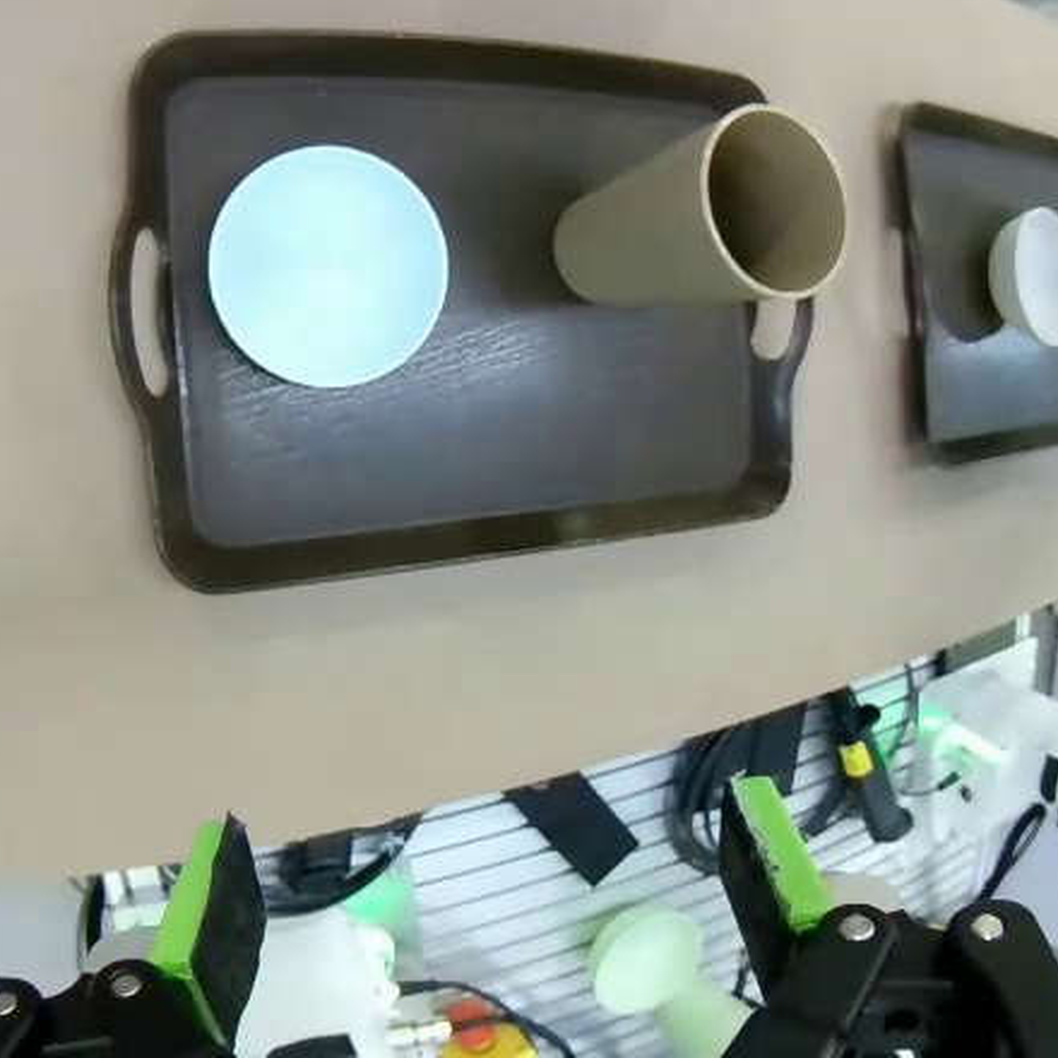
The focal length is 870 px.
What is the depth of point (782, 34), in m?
0.537
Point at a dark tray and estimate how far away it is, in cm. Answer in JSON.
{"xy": [549, 419], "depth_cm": 50.0}
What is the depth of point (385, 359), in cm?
41.4
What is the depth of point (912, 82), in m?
0.585
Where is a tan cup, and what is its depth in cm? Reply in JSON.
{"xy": [732, 191], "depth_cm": 42.2}
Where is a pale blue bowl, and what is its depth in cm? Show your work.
Pixel: (330, 265)
Endpoints: (210, 266), (448, 266)
Apparent span = 448 - 210 = 238 px
True span ~ 11.5 cm
Depth = focal length * true span / apparent span = 870 * 11.5 / 238 = 42.0 cm
